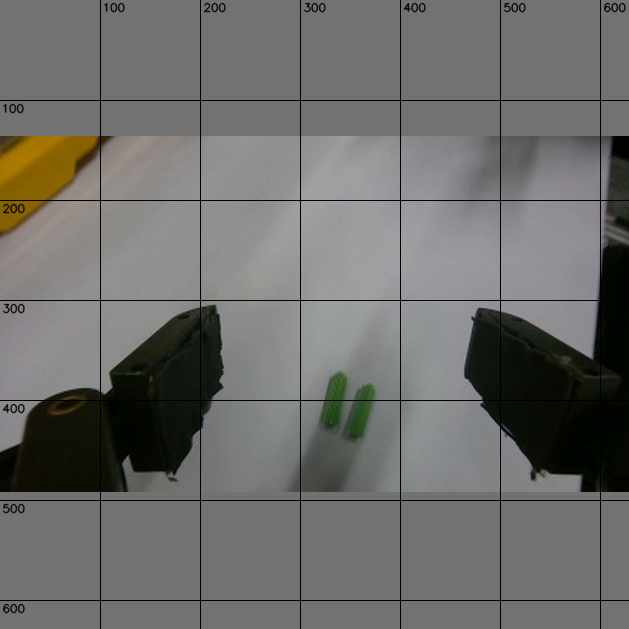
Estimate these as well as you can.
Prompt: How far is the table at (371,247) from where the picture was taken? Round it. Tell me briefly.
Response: It's 0.20 m away.

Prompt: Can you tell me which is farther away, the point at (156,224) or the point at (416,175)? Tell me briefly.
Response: Looks like the point at (416,175).

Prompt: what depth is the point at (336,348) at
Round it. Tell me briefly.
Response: It's roughly 0.17 m from the lens.

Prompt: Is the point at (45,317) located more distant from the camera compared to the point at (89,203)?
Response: no

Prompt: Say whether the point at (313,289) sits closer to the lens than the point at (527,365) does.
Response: no

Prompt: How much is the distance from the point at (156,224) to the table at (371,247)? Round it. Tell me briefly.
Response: 0.13 m

